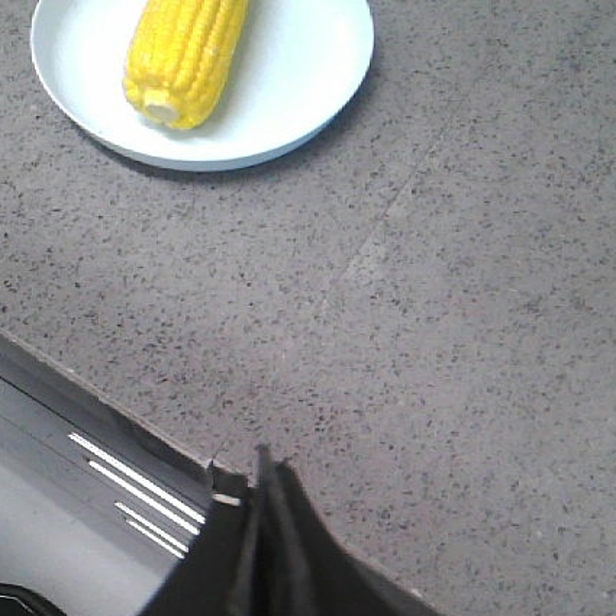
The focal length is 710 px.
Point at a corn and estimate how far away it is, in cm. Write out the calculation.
Location: (186, 39)
Endpoints: (133, 41), (228, 69)
Size in pixels = sqrt((228 - 133)^2 + (69 - 41)^2) = 99 px
True size: about 4.9 cm
Depth = focal length * true size / size in pixels = 710 * 4.9 / 99 = 35.1 cm
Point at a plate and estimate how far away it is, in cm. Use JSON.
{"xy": [302, 58], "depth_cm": 40.3}
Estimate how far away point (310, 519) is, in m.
0.096
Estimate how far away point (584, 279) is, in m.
0.345
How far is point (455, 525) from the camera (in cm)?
29.1
